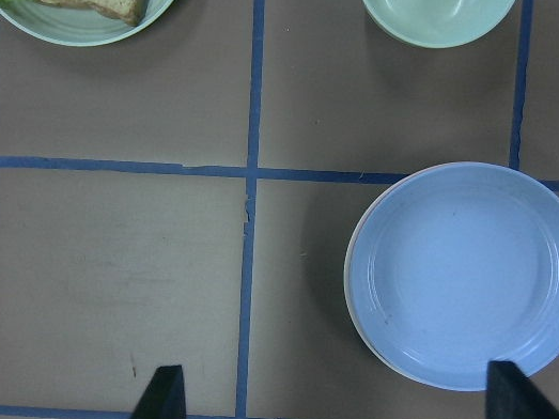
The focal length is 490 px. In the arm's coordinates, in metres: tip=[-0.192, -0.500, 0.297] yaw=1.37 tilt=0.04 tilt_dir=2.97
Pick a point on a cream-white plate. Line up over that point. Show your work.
Cream-white plate: at (73, 28)
Spot straight below the gripper: (307, 235)
Offset right in the picture: about -0.208 m
Offset up in the picture: about 0.190 m
Picture right, in the arm's axes = (cos(yaw), sin(yaw)) = (cos(1.37), sin(1.37)) = (0.199, 0.980)
Picture up, in the arm's axes = (-sin(yaw), cos(yaw)) = (-0.980, 0.199)
Move = offset right * picture right + offset up * picture up = -0.208 * (0.199, 0.980) + 0.190 * (-0.980, 0.199) = (-0.228, -0.166) m
Goal = tip + move = (-0.192, -0.500) + (-0.228, -0.166) = (-0.420, -0.666) m
Distance to move = sqrt((-0.228)^2 + (-0.166)^2) = 0.282 m
Lined up already (within 0.02 m)? 0.282 >= 0.02, so no
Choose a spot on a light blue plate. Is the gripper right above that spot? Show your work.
Light blue plate: at (467, 261)
Spot straight below the gripper: (307, 235)
Offset right in the picture: about 0.149 m
Offset up in the picture: about -0.025 m
Picture right, in the arm's axes = (cos(yaw), sin(yaw)) = (cos(1.37), sin(1.37)) = (0.199, 0.980)
Picture up, in the arm's axes = (-sin(yaw), cos(yaw)) = (-0.980, 0.199)
Move = offset right * picture right + offset up * picture up = 0.149 * (0.199, 0.980) + (-0.025) * (-0.980, 0.199) = (0.054, 0.141) m
Goal = tip + move = (-0.192, -0.500) + (0.054, 0.141) = (-0.138, -0.359) m
Distance to move = sqrt(0.054^2 + 0.141^2) = 0.151 m
Lined up (within 0.02 m)? 0.151 >= 0.02, so no
